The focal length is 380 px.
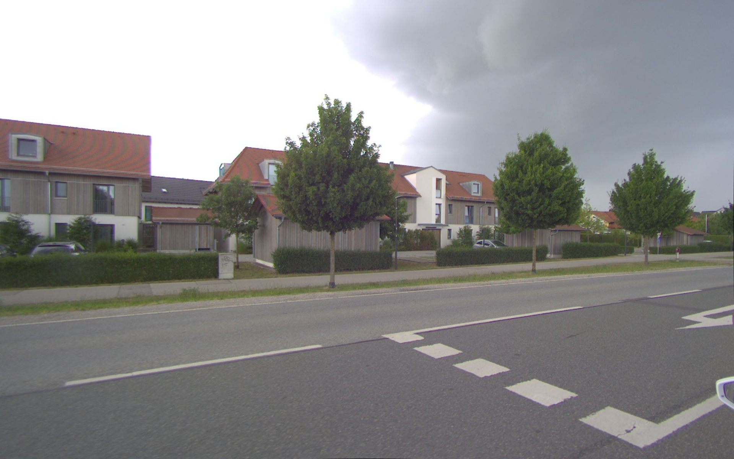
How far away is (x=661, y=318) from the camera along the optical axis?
22.1 ft

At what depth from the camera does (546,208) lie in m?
18.4

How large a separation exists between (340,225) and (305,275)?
4.94 meters

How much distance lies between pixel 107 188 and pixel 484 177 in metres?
44.4

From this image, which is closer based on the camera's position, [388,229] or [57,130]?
[388,229]

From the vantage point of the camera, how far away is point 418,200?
142 feet

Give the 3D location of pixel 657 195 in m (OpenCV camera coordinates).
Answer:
(19.20, -2.36, 25.14)

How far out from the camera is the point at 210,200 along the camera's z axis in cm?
2093

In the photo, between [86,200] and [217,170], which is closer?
[86,200]

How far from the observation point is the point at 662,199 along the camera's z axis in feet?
80.9

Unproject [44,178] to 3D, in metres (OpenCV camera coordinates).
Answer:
(-22.95, -3.63, 26.52)

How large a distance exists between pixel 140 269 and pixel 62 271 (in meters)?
2.59

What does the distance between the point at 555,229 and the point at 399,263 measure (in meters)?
16.4

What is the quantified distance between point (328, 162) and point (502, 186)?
1091cm

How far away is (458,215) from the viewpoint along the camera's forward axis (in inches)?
1823

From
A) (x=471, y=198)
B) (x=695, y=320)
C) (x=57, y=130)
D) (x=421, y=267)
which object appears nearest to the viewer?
(x=695, y=320)

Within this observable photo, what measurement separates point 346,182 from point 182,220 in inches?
938

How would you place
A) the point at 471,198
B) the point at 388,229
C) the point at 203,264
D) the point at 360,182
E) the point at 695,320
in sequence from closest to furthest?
the point at 695,320, the point at 360,182, the point at 203,264, the point at 388,229, the point at 471,198

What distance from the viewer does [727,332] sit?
581 cm

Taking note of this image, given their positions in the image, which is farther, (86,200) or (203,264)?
(86,200)

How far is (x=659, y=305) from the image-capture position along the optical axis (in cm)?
794

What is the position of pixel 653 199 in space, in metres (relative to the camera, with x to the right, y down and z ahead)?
(18.97, -2.07, 25.20)

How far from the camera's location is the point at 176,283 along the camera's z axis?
1469 cm
